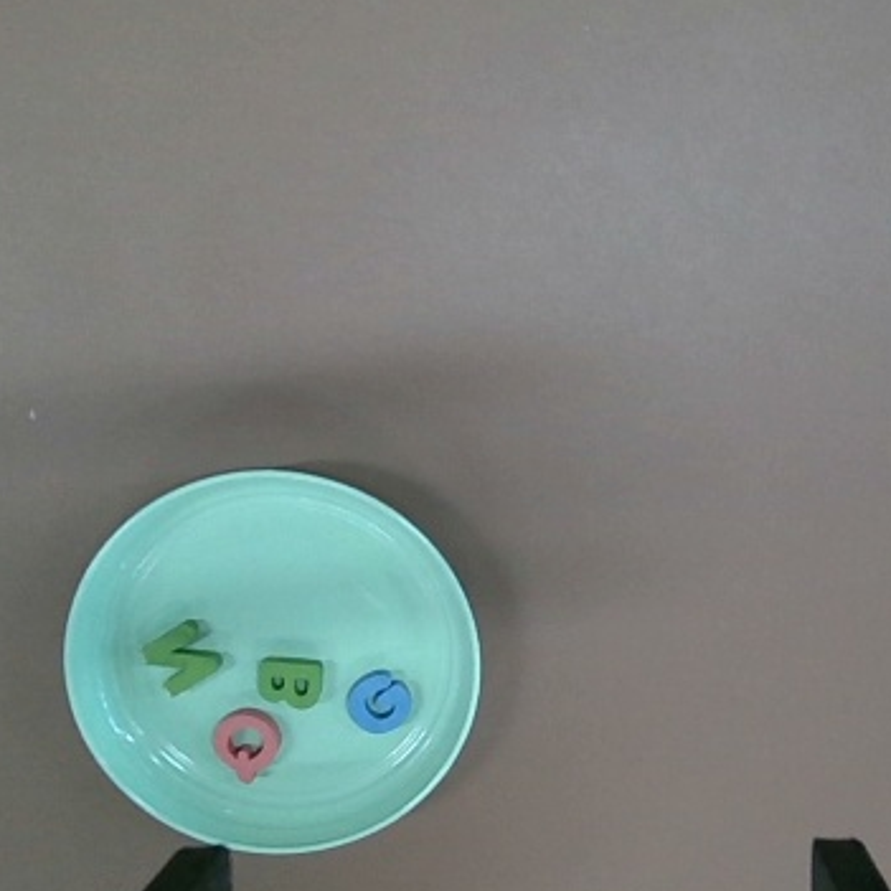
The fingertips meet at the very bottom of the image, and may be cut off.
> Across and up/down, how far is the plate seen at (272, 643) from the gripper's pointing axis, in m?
Move the gripper 0.145 m left and 0.050 m down.
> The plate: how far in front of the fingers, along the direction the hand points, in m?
Around 0.331 m forward.
